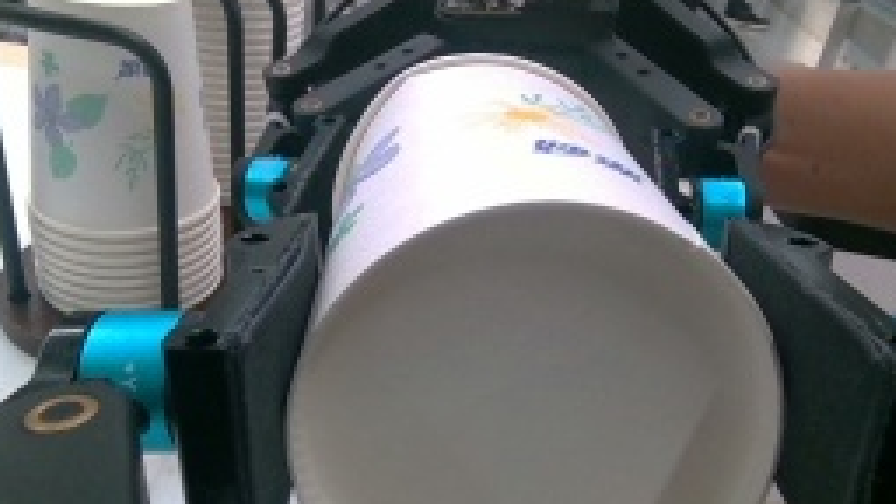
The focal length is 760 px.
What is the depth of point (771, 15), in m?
4.070
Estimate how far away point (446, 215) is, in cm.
7.8
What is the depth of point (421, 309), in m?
0.079
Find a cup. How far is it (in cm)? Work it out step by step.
Position in the image: (537, 414)
Edges: (316, 311), (778, 409)
Span in the image = √((778 − 316)² + (409 − 311)²) = 472 px
True span ≈ 5.1 cm
Depth = focal length × true span ÷ span in the image = 760 × 5.1 ÷ 472 = 8.2 cm
